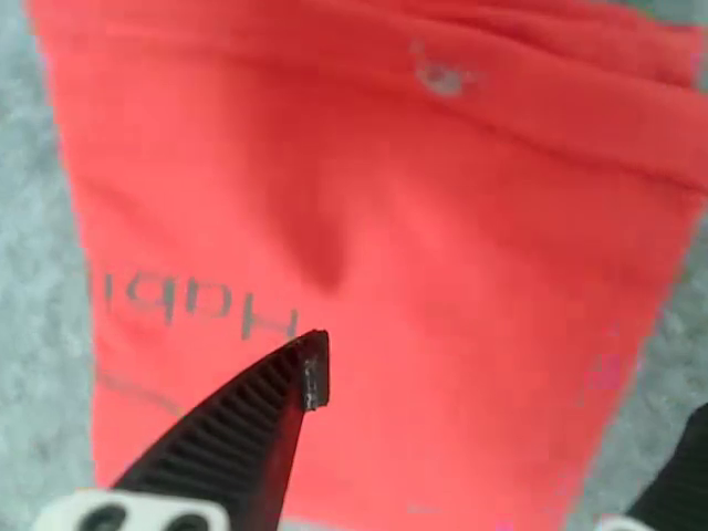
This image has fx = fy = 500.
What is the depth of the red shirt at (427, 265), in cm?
15.1
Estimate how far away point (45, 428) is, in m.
0.188
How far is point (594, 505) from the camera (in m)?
0.191
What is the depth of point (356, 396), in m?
0.165
